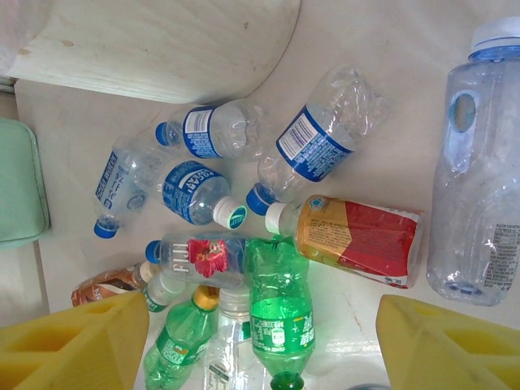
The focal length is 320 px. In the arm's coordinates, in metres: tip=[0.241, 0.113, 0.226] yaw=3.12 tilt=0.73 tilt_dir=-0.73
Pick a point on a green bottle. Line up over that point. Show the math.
Green bottle: at (282, 327)
Spot straight below the gripper: (389, 239)
Error right in the picture ≈ -0.088 m
Error up in the picture ≈ -0.086 m
Picture right, in the arm's axes = (cos(yaw), sin(yaw)) = (cos(3.12), sin(3.12)) = (-1.000, 0.022)
Picture up, in the arm's axes = (-sin(yaw), cos(yaw)) = (-0.022, -1.000)
Move = error right × picture right + error up × picture up = -0.088 × (-1.000, 0.022) + (-0.086) × (-0.022, -1.000) = (0.090, 0.084) m
New position = tip + move = (0.241, 0.113) + (0.090, 0.084) = (0.331, 0.197) m
Length of the move = √(0.090² + 0.084²) = 0.123 m
Lined up already (within 0.02 m)? 0.123 ≥ 0.02, so no
